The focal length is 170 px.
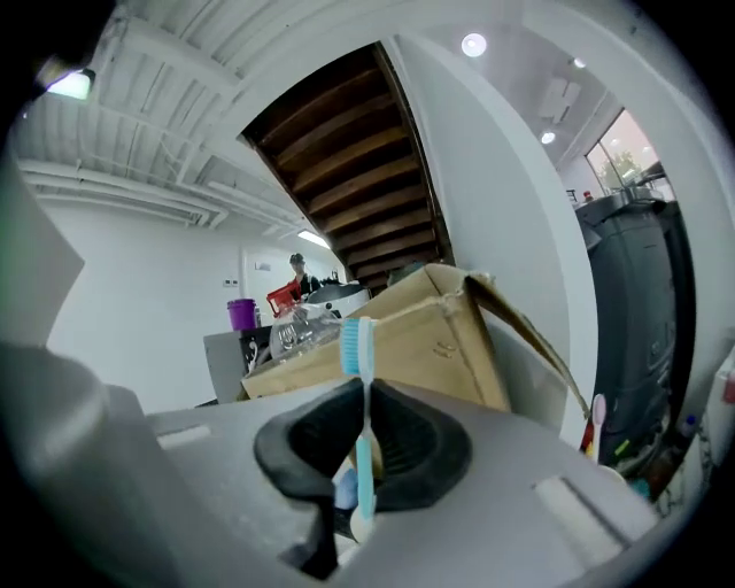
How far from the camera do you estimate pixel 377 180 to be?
4.616 ft

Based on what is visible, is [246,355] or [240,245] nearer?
[246,355]

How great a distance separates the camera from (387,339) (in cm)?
15.4

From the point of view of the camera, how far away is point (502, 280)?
2.245 feet

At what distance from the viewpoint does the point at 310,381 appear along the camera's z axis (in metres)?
0.22

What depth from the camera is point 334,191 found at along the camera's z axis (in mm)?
1558

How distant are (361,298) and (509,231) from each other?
1.04 m

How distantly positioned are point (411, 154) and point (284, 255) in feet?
8.24

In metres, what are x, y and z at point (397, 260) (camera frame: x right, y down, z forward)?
(0.376, -0.435, 2.223)

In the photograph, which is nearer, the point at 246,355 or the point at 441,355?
the point at 441,355

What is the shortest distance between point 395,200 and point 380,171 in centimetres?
31.2

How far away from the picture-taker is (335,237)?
6.685ft

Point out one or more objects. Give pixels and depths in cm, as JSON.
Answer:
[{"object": "toothbrush", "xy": [358, 343], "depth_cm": 10.4}]

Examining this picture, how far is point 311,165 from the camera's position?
4.517 ft

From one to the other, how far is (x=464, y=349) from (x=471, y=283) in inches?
2.16

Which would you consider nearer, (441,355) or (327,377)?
(441,355)

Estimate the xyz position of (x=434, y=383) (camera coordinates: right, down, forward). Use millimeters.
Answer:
(60, 82, 142)

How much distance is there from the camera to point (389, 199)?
1.60m
